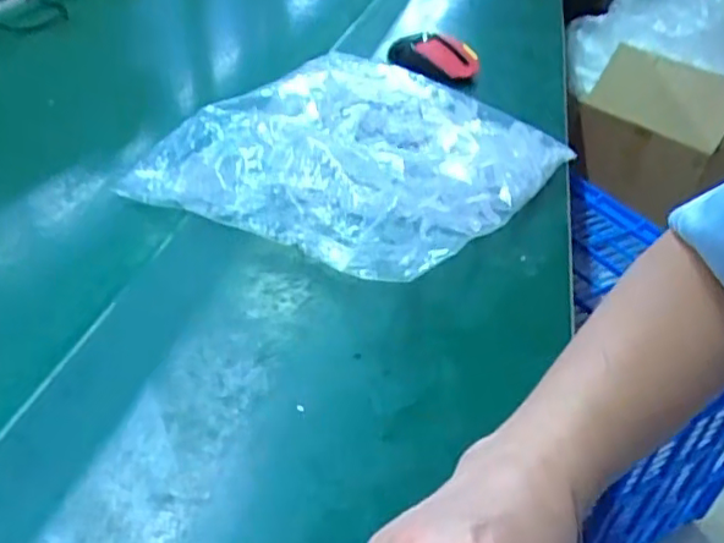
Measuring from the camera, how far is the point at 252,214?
0.531 meters

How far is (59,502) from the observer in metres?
0.334

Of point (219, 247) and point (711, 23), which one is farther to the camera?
point (711, 23)

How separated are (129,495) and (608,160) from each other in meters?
1.326

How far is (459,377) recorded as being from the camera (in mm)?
447

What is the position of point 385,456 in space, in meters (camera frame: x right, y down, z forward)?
(0.013, 0.101, 0.384)

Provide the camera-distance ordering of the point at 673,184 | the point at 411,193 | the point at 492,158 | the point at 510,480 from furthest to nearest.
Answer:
the point at 673,184 > the point at 492,158 > the point at 411,193 > the point at 510,480

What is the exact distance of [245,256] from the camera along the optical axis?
51.3cm

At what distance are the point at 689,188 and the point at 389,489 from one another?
138.7cm

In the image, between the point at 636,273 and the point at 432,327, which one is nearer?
the point at 636,273

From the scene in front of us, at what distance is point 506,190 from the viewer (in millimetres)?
619

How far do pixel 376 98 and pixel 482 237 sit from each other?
0.723 ft

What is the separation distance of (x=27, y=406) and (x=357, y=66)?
52.6cm

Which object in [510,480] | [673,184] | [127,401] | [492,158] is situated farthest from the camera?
[673,184]

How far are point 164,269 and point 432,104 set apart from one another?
330mm

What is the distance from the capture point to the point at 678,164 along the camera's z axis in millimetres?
1512

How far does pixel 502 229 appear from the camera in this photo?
589mm

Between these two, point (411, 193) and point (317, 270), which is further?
point (411, 193)

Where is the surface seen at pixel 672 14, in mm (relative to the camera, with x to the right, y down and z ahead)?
(714, -593, 1616)

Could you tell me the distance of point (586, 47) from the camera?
5.438 feet

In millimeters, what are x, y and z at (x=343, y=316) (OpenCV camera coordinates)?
(-13, 30, 468)

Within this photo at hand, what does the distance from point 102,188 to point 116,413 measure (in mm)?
242

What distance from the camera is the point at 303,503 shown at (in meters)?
0.354
